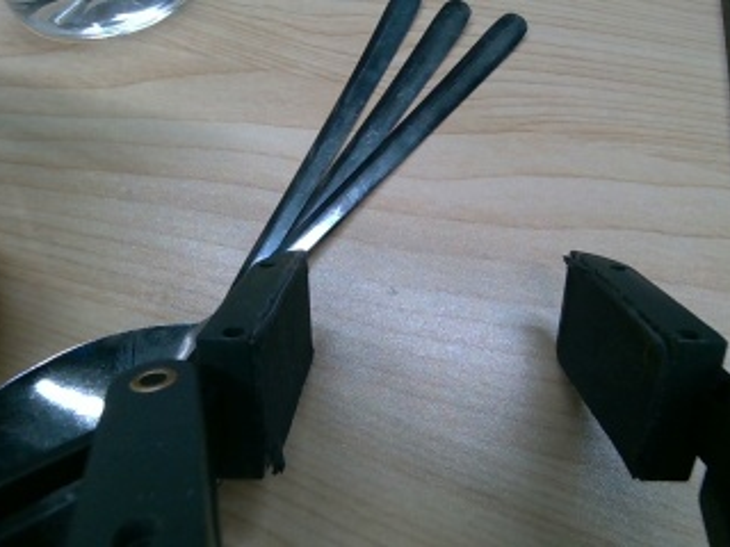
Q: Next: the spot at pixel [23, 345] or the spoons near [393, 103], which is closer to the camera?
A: The spot at pixel [23, 345].
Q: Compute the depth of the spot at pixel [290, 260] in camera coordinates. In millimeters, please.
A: 90 mm.
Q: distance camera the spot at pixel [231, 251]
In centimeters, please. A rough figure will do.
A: 12 cm.
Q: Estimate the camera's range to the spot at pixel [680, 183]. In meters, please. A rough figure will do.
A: 0.12 m.
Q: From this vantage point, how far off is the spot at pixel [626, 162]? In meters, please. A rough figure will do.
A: 0.13 m.
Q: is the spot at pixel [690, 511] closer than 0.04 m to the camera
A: No.
